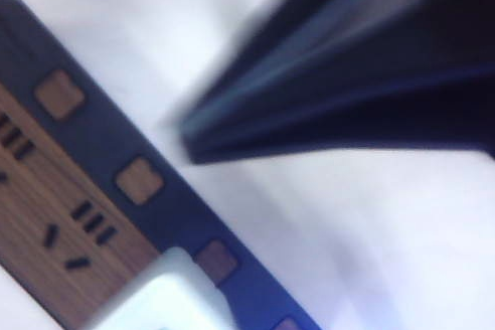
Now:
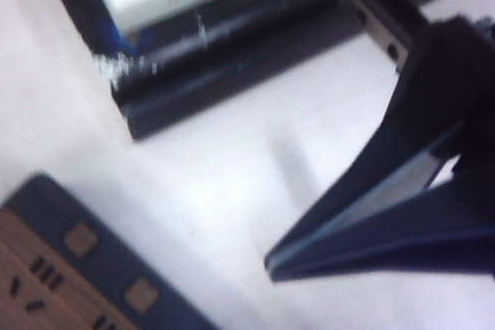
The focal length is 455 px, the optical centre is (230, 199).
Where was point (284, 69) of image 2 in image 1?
out of view
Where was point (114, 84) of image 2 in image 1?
out of view
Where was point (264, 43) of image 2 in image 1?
out of view
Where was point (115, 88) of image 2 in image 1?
out of view
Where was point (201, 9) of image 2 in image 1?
out of view
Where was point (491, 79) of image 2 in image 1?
out of view
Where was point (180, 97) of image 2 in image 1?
out of view
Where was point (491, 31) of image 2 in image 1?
moved
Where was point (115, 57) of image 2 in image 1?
out of view
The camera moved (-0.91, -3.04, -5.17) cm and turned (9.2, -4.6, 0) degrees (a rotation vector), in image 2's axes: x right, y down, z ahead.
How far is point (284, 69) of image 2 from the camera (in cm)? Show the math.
In image 1: out of view, so can't triangulate
Depth ≈ 28.7 cm
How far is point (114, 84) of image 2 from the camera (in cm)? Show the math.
In image 1: out of view, so can't triangulate
Depth ≈ 23.2 cm
